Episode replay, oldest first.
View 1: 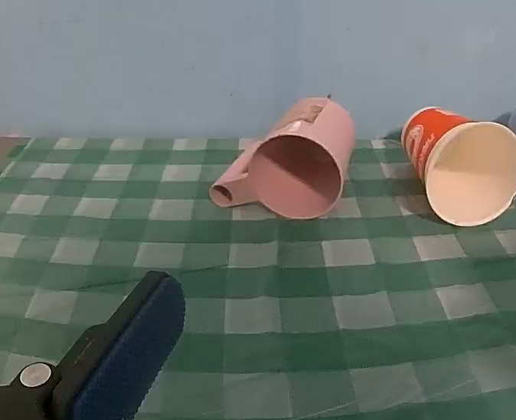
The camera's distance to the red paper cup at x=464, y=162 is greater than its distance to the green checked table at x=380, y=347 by 9.8 cm.
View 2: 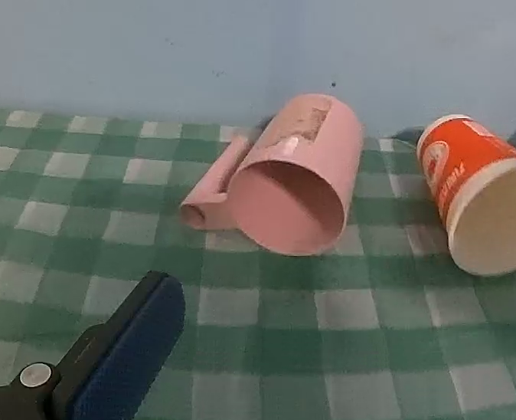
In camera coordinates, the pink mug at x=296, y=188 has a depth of 32.6 cm.
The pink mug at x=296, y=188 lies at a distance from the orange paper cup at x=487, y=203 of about 13.0 cm.
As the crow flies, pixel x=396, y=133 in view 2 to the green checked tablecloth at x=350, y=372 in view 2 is 24.5 cm.
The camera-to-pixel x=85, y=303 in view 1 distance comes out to 30.5 cm.
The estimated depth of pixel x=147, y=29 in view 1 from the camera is 44.9 cm.
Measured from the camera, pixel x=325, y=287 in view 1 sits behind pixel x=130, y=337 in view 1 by 21.9 cm.
